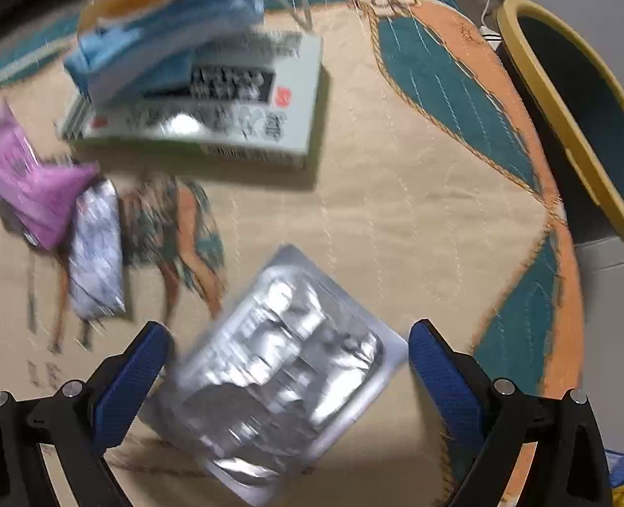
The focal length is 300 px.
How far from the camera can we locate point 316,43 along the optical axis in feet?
0.392

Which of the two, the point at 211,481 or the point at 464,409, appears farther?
the point at 211,481

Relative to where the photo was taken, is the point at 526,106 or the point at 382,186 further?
the point at 526,106

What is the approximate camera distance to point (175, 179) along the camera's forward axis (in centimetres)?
12.1

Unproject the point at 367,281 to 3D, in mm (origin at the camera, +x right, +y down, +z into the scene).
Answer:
(22, 11, 120)

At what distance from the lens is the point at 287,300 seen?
0.379ft

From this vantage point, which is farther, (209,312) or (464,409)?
(209,312)

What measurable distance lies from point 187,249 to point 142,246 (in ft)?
0.070

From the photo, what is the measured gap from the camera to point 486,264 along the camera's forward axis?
0.122 m

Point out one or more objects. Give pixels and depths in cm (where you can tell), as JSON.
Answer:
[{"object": "small silver sachet", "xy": [96, 255], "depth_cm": 10.6}, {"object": "silver blister pack", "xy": [287, 378], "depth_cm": 10.6}, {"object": "pale box", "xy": [214, 118], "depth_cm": 10.8}, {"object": "blue mask", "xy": [165, 45], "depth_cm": 8.5}, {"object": "purple wrapper", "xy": [33, 187], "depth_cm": 9.3}, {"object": "bin", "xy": [586, 118]}]

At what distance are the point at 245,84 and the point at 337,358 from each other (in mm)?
118

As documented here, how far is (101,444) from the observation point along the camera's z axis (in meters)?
0.052

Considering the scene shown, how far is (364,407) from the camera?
109 mm

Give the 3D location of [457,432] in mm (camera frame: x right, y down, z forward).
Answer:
(44, 53, 70)

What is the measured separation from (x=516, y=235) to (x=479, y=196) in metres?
0.028

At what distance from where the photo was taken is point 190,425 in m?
0.100

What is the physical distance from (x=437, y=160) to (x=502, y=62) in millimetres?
128

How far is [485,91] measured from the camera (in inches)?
5.57
